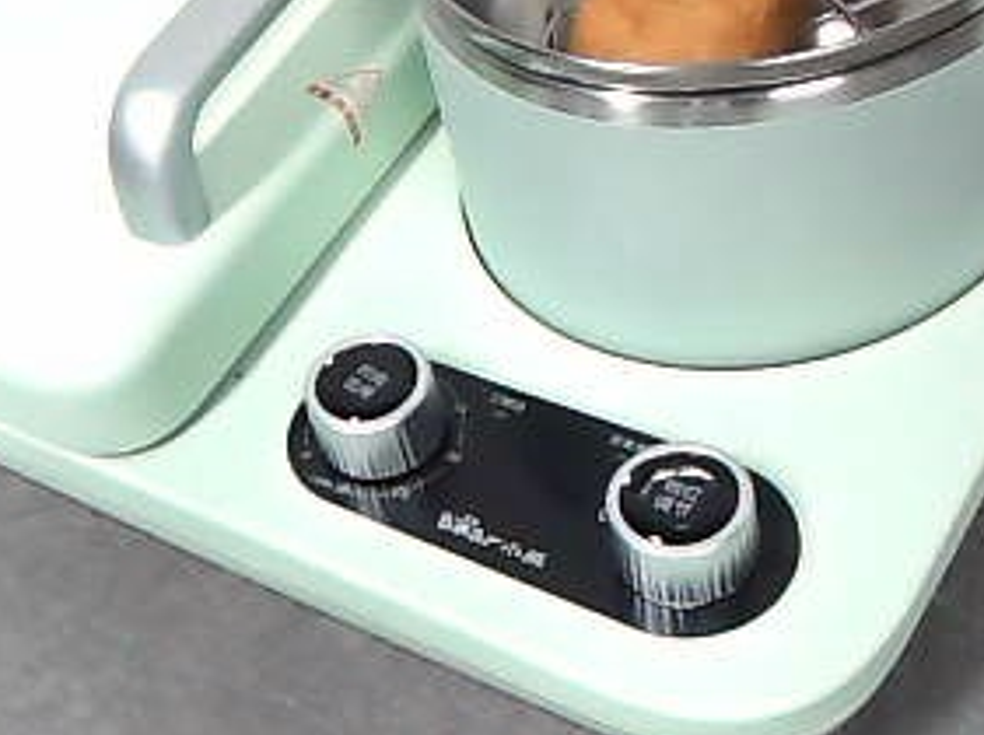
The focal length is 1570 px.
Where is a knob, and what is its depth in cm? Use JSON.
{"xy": [376, 400], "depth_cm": 38.8}
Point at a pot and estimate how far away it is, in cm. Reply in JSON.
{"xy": [782, 208], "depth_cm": 34.8}
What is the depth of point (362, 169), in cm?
44.7
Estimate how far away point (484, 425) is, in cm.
40.0
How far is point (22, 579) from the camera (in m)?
0.473
